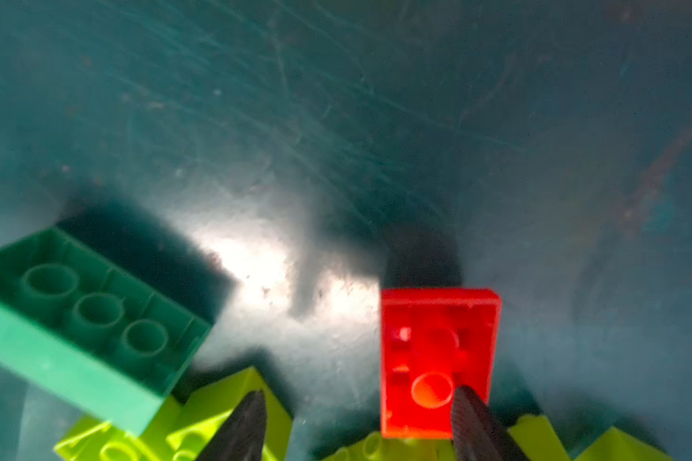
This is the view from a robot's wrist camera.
How far do you have to raise or lower the gripper, in its own frame, to point straight at the dark green studded plastic brick near x=39, y=305 in centimetres? Reply in plain English. -> That's 3.6 centimeters up, gripper frame.
can u tell if the dark green studded plastic brick near x=39, y=305 is left or right of gripper
Reply in plain English. -> Left, that's it.
So how far away from us is the dark green studded plastic brick near x=39, y=305 in this picture in centimetres? Reply in plain English. -> About 8.3 centimeters from the camera.
